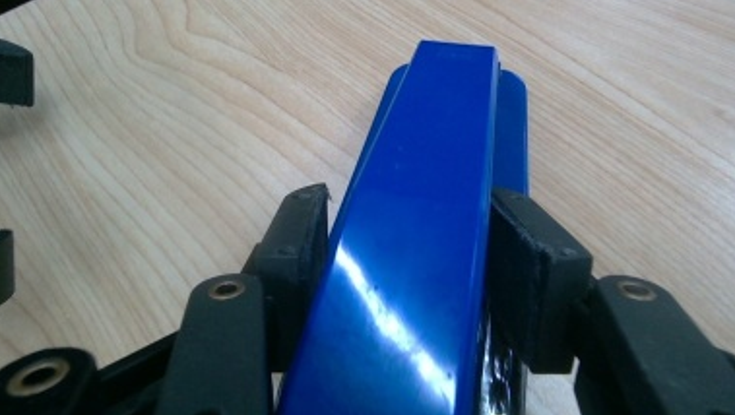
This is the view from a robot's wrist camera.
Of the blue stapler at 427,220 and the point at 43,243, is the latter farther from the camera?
Yep.

